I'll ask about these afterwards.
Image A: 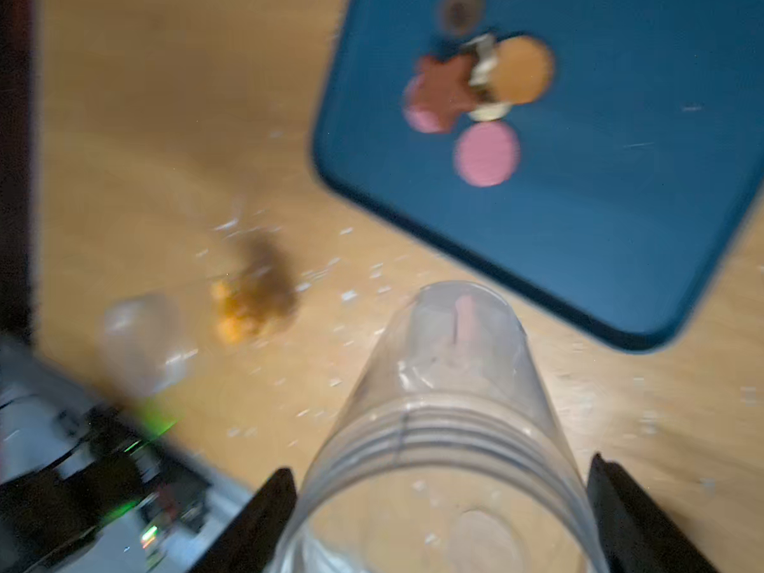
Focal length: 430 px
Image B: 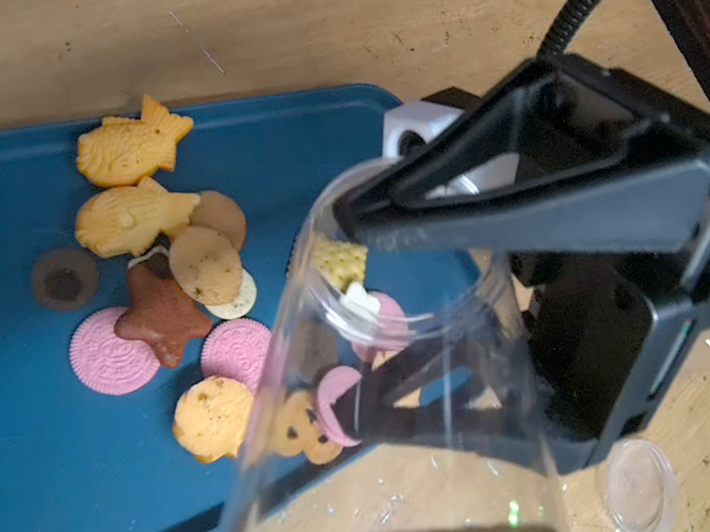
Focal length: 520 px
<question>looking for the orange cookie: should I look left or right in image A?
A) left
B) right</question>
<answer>B</answer>
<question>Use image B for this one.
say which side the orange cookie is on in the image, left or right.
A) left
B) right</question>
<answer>A</answer>
